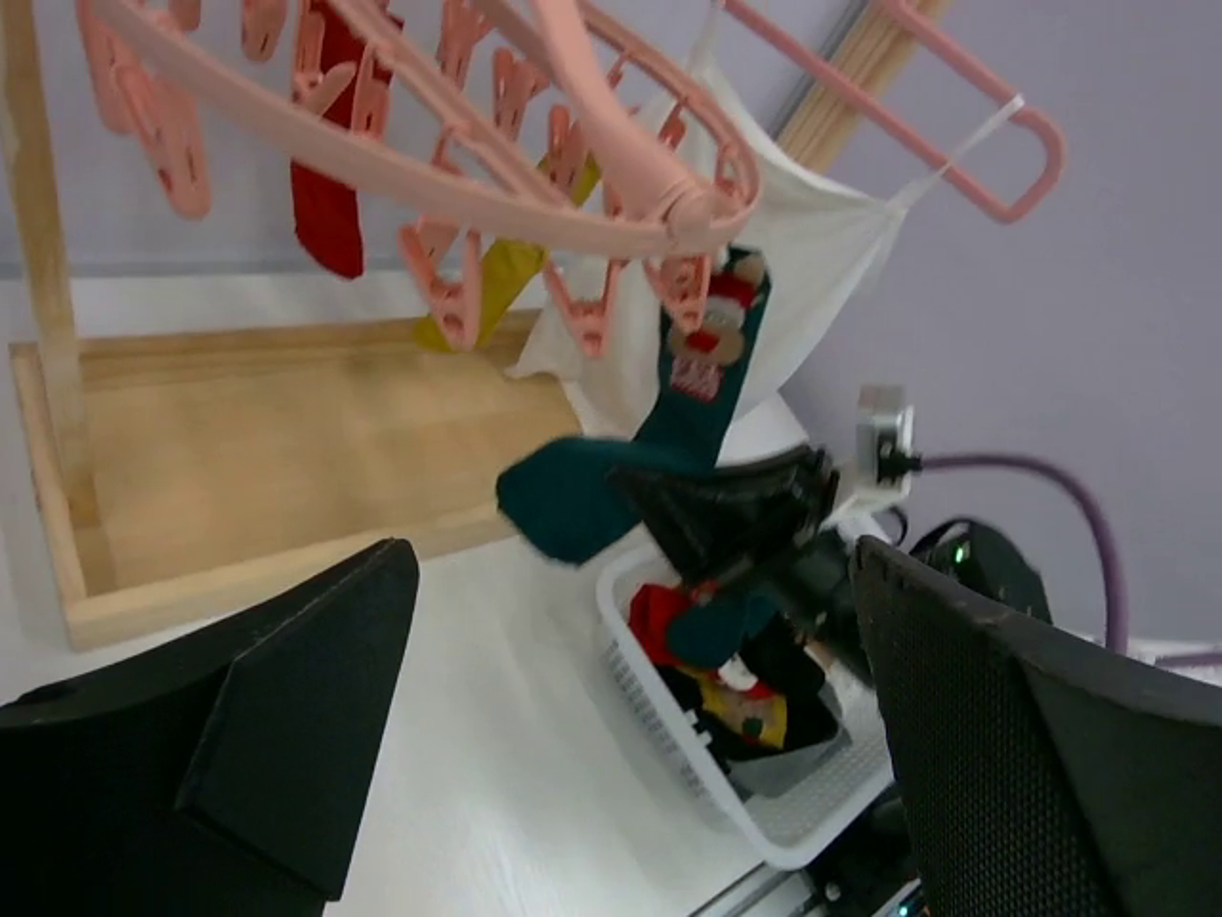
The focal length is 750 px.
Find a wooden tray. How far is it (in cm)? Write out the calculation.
Position in the image: (256, 453)
Edges: (38, 499), (551, 381)
Apparent span = sqrt((551 - 38)^2 + (499 - 381)^2) = 526 px
Real span ≈ 47.9 cm
Depth = focal length * real span / apparent span = 750 * 47.9 / 526 = 68.3 cm
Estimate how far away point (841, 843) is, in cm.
64.2
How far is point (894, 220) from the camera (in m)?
0.58
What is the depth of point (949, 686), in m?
0.10
